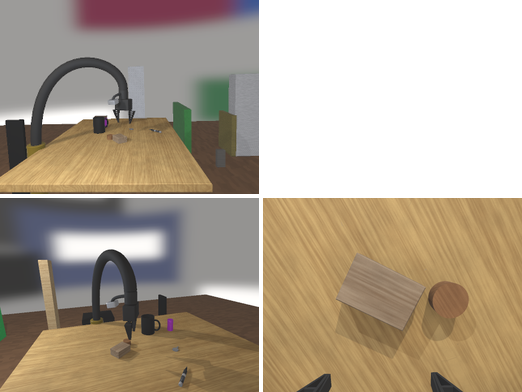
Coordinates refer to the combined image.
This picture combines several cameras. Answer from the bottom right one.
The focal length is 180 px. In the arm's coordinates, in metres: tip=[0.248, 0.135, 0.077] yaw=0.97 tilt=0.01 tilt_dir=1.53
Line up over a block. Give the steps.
Block: pixel (380, 292)
Where the gripper would land: (385, 333)
Gap right in the image ≈ -0.003 m
Gap up in the image ≈ 0.055 m
Image right, in the arm's axes = (cos(yaw), sin(yaw)) = (cos(0.97), sin(0.97)) = (0.565, 0.825)
Image up, in the arm's axes = (-sin(yaw), cos(yaw)) = (-0.825, 0.565)
Move = gap right * image right + gap up * image up = -0.003 * (0.565, 0.825) + 0.055 * (-0.825, 0.565) = (-0.047, 0.029) m
Target = tip + move = (0.248, 0.135) + (-0.047, 0.029) = (0.201, 0.164) m
Distance to move = sqrt((-0.047)^2 + 0.029^2) = 0.055 m
Already lined up (within 0.02 m)? 0.055 >= 0.02, so no
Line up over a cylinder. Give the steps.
Cylinder: pixel (448, 299)
Where the gripper would land: (385, 333)
Gap right in the image ≈ 0.069 m
Gap up in the image ≈ 0.045 m
Image right, in the arm's axes = (cos(yaw), sin(yaw)) = (cos(0.97), sin(0.97)) = (0.565, 0.825)
Image up, in the arm's axes = (-sin(yaw), cos(yaw)) = (-0.825, 0.565)
Move = gap right * image right + gap up * image up = 0.069 * (0.565, 0.825) + 0.045 * (-0.825, 0.565) = (0.002, 0.082) m
Target = tip + move = (0.248, 0.135) + (0.002, 0.082) = (0.250, 0.217) m
Distance to move = sqrt(0.002^2 + 0.082^2) = 0.082 m
Already lined up (within 0.02 m)? 0.082 >= 0.02, so no
